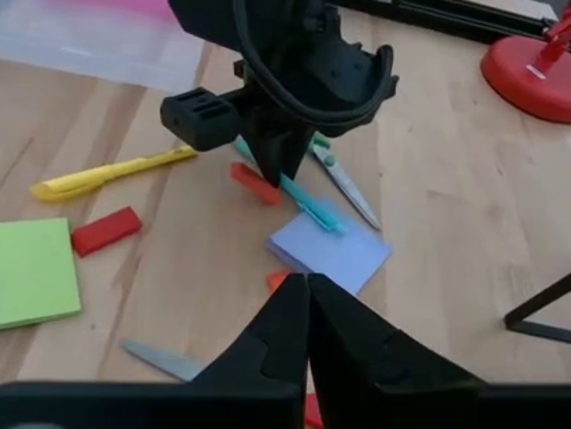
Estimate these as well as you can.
The distance between the lens and the spot at pixel 403,54 is 57 cm.
Between the spot at pixel 540,87 and the spot at pixel 384,182, the more distant from the lens is the spot at pixel 540,87.
Looking through the camera, the spot at pixel 43,172 is about 34 cm away.
The spot at pixel 533,303 has a depth from the camera of 33 cm.
Between the spot at pixel 296,288 and the spot at pixel 547,170, the one closer to the camera is the spot at pixel 296,288.
